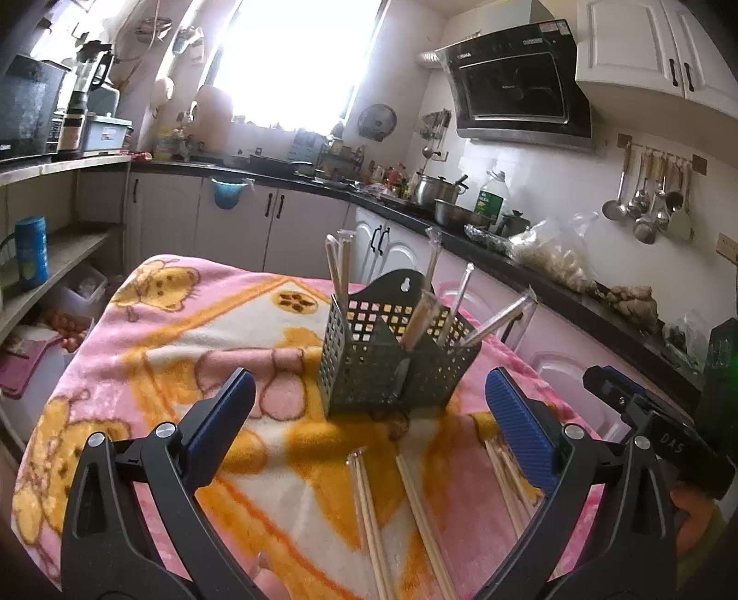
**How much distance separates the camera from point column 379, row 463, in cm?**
25.1cm.

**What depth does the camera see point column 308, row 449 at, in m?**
0.241m.

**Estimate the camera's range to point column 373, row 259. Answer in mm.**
1287mm.

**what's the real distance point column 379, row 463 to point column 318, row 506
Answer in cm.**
8.1cm.

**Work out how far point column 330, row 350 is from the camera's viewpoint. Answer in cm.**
30.4cm.

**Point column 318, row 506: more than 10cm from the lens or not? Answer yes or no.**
Yes.

